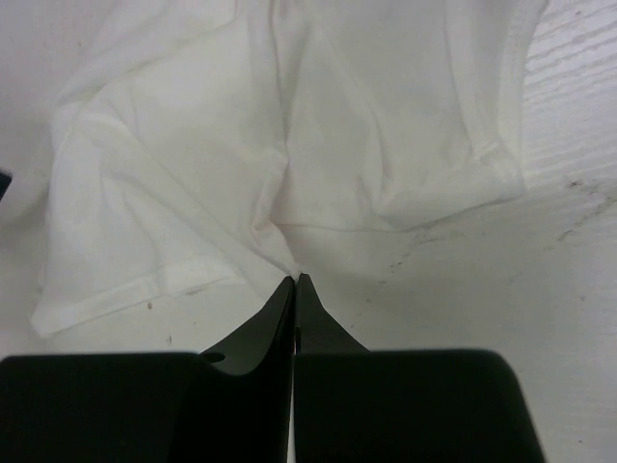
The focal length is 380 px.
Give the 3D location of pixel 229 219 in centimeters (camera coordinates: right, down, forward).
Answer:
(-4.3, -0.8, 20.2)

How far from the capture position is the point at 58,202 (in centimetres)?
25.1

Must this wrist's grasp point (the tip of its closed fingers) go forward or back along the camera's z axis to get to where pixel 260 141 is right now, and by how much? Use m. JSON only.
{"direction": "forward", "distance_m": 0.035}

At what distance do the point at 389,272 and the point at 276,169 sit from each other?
0.237 ft

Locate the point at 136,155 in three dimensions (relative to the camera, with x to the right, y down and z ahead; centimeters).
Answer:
(-10.0, -4.6, 21.7)

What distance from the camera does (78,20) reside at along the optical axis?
23.6cm

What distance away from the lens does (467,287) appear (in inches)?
6.05

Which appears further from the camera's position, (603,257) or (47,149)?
(47,149)

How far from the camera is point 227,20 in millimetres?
183

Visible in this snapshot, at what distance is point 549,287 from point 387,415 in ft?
0.449

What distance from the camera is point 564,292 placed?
0.451ft

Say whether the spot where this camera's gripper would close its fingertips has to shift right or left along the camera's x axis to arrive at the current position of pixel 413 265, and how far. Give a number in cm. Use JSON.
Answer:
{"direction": "right", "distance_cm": 4.9}

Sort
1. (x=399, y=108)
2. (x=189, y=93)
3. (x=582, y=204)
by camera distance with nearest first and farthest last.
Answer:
(x=582, y=204) → (x=399, y=108) → (x=189, y=93)

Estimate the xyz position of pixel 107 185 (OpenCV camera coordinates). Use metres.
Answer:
(-0.126, -0.031, 0.235)

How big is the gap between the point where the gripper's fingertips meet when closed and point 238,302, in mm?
79

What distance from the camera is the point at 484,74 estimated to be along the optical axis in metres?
0.136

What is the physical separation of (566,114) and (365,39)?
0.262 feet

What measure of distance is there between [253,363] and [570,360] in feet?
0.431

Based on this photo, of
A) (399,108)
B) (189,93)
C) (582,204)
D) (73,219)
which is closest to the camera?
(582,204)

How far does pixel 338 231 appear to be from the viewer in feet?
0.580

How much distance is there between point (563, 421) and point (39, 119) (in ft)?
1.191

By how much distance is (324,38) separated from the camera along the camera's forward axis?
0.532ft

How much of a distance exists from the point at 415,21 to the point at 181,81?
0.388ft

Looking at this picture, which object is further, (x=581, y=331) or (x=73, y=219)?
(x=73, y=219)

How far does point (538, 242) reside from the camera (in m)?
0.138

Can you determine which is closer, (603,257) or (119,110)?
(603,257)

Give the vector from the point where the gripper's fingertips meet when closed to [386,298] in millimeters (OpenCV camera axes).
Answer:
(39, 10, 23)
